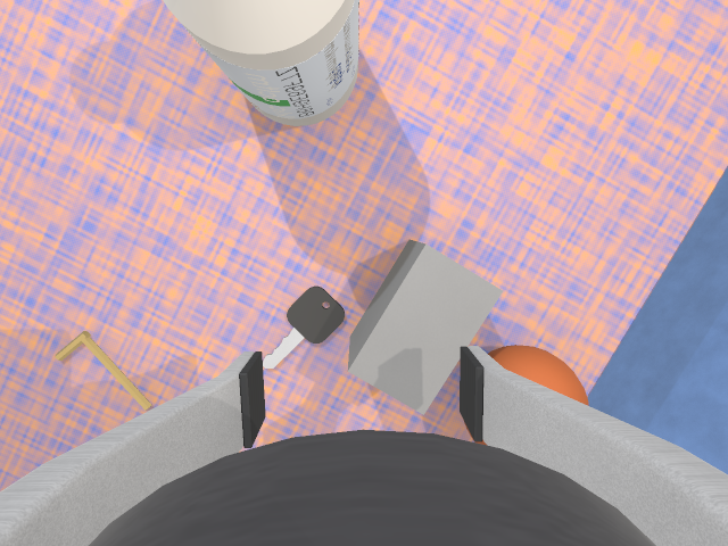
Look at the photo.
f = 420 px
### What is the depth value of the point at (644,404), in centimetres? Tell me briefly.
Roughly 64.2 centimetres.

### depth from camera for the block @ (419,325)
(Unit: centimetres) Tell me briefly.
Close to 17.0 centimetres.

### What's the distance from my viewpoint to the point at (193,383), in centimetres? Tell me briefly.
Somewhere near 22.7 centimetres.

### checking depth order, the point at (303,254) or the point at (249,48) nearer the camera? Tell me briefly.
Going with the point at (249,48).

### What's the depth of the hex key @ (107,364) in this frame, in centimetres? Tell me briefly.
It's 22.1 centimetres away.

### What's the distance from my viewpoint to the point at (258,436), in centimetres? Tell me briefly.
About 23.1 centimetres.

